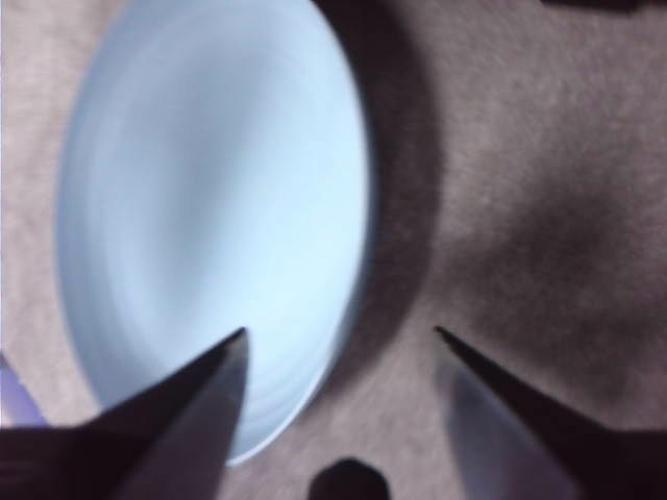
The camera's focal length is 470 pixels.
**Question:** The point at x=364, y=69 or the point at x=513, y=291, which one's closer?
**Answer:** point at x=513, y=291

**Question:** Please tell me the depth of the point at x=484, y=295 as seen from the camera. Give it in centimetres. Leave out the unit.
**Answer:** 14.4

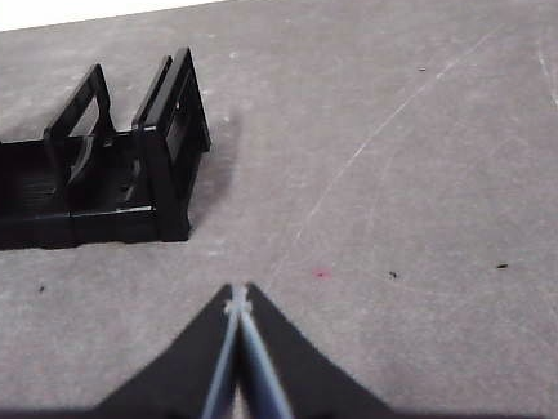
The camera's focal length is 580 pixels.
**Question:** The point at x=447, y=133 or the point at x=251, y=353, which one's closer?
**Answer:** point at x=251, y=353

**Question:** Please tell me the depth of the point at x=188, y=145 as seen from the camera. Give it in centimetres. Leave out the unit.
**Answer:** 39.3

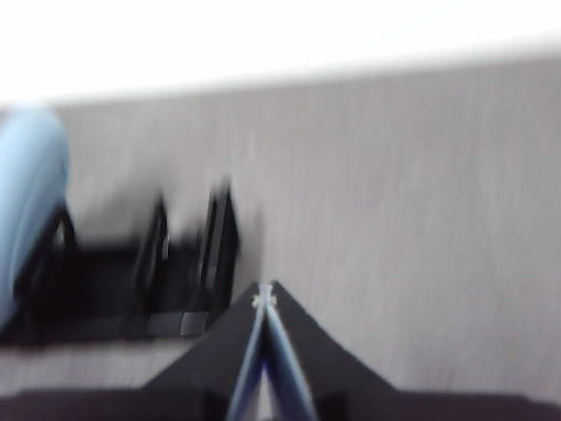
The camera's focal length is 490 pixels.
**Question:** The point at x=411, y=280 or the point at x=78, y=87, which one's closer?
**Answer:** point at x=411, y=280

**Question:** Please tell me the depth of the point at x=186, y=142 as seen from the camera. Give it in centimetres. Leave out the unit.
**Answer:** 66.9

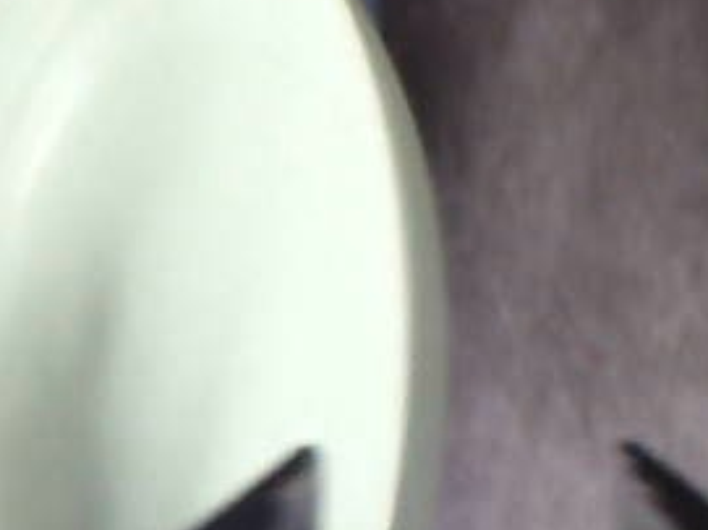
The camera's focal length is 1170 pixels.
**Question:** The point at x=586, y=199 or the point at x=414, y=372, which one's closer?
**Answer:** point at x=414, y=372

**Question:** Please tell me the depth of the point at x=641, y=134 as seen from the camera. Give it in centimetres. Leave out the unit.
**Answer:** 27.9

